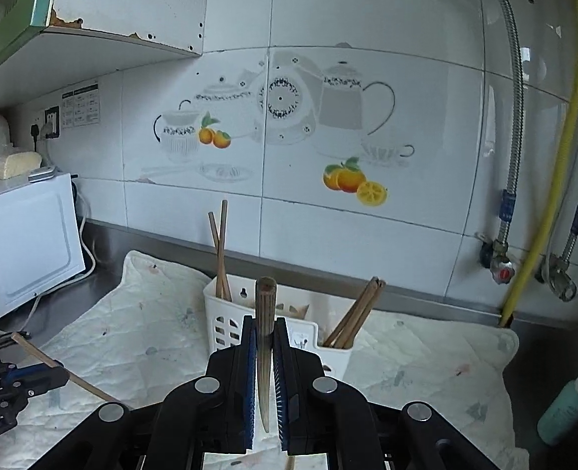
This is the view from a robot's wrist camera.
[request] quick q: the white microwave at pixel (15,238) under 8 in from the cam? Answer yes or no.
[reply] no
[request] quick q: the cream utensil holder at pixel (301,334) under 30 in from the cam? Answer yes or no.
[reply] yes
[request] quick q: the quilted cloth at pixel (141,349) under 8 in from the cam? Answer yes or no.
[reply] no
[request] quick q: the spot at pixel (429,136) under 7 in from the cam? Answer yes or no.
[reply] no
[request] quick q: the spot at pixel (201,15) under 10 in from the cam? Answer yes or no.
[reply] no
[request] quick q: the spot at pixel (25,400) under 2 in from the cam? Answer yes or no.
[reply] no
